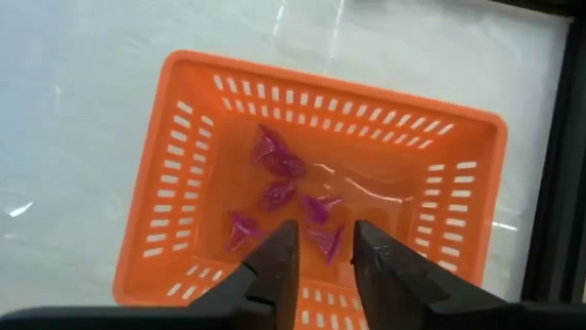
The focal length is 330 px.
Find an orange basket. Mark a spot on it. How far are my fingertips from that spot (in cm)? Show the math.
Where the fingertips would meet: pixel (334, 239), depth ≈ 10.9 cm
Orange basket: pixel (181, 205), depth ≈ 17.1 cm
Forward = object depth - fingertip depth = 17.1 - 10.9 = 6.2 cm
Right of the fingertips ≈ -7.3 cm
Down from the fingertips ≈ -0.7 cm
Distance = sqrt(forward^2 + right^2 + down^2) = sqrt(6.2^2 + (-7.3)^2 + (-0.7)^2) = 9.6 cm
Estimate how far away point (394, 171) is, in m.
0.20
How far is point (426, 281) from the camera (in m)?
0.07
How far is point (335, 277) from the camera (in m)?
0.19
